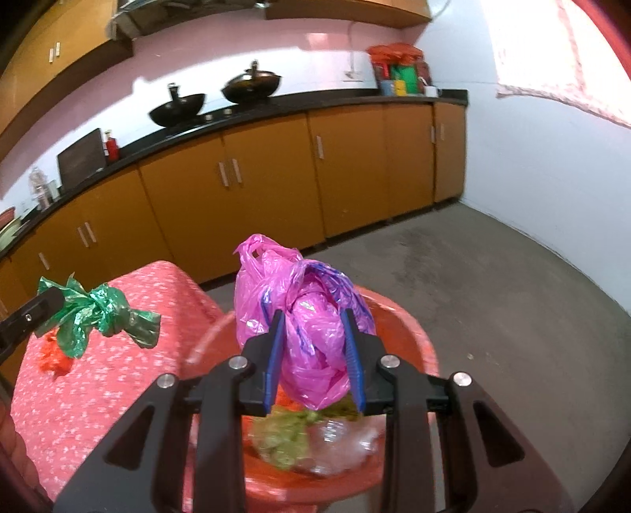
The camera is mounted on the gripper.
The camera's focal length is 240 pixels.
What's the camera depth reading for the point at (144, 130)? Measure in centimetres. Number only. 105.2
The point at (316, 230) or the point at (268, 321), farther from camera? point at (316, 230)
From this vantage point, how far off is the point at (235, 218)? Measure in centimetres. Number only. 102.6
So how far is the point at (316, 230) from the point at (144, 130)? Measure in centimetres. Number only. 124.2
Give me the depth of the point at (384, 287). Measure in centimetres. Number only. 100.8
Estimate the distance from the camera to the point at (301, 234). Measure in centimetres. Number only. 119.6
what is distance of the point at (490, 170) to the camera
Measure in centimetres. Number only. 121.3
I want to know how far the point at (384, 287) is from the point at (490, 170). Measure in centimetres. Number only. 113.8
